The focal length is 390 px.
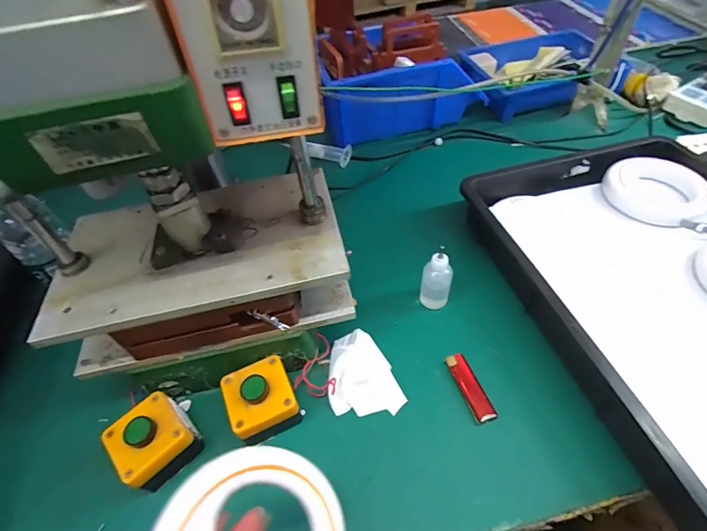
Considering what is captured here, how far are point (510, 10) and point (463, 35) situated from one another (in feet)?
0.598

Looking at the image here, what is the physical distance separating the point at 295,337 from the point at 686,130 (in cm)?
86.7

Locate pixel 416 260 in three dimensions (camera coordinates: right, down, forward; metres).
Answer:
(0.092, -0.007, 0.574)

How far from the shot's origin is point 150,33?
0.219 metres

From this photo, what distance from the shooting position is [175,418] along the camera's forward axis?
1.320 feet

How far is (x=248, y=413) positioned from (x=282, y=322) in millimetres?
100

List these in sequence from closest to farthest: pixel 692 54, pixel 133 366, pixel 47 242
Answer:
1. pixel 47 242
2. pixel 133 366
3. pixel 692 54

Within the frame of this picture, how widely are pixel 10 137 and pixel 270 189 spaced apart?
27.1cm

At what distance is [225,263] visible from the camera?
0.399m

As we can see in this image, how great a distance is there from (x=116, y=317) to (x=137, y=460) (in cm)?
14.2

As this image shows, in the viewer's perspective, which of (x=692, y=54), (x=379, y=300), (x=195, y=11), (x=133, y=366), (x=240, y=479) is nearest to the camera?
(x=195, y=11)

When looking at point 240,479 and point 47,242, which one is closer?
point 240,479

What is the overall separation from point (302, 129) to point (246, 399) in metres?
0.278

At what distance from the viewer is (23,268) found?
0.487 meters

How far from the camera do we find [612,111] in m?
0.778

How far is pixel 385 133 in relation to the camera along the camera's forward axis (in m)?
0.764

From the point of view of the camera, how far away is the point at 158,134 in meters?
0.251

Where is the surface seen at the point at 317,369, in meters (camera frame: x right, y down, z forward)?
(-0.044, 0.128, 0.481)

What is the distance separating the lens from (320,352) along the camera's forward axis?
0.485 metres

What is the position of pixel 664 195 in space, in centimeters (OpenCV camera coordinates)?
(45.5, -10.3, 57.1)

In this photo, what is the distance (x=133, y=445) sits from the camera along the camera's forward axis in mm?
384

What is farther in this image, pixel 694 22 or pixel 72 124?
pixel 694 22

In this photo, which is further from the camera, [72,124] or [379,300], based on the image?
[379,300]
